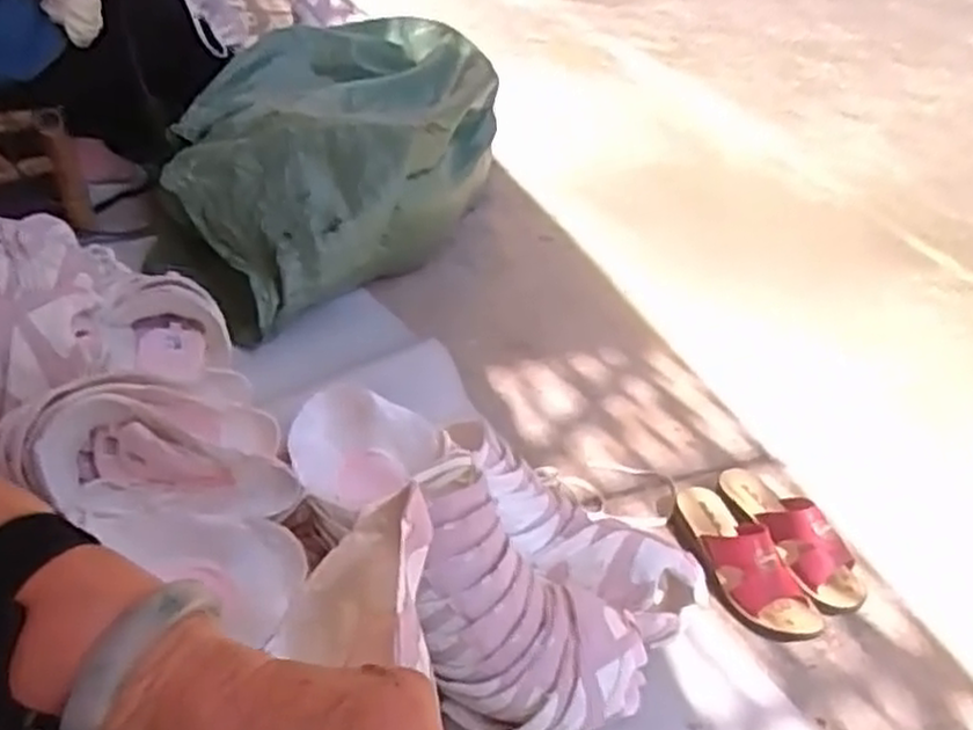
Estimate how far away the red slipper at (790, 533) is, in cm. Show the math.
Opposite edges: (735, 468), (857, 609)
Real size across the view ≈ 23.2 cm
Size in pixels = √((857 - 735)² + (609 - 468)²) = 186 px
Focal length ≈ 850 px
Depth = focal length × real size / size in pixels = 850 × 23.2 / 186 = 106.0 cm
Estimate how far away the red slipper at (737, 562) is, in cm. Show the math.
Opposite edges: (690, 487), (794, 640)
Real size across the view ≈ 22.1 cm
Size in pixels = √((794 - 690)² + (640 - 487)²) = 185 px
Depth = focal length × real size / size in pixels = 850 × 22.1 / 185 = 101.5 cm
